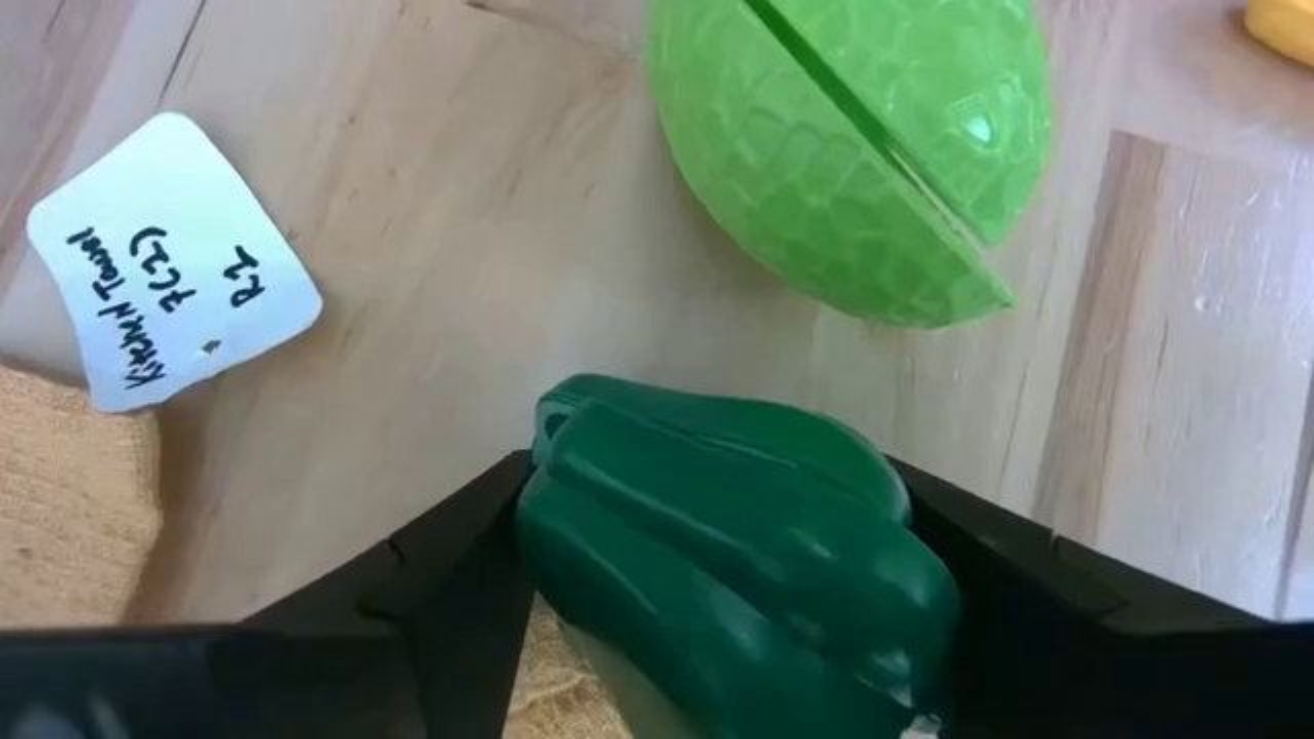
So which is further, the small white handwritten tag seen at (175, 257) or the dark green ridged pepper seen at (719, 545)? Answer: The small white handwritten tag, I'd say.
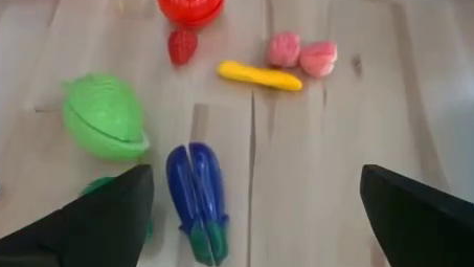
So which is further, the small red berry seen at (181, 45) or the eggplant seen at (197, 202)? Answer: The small red berry, I'd say.
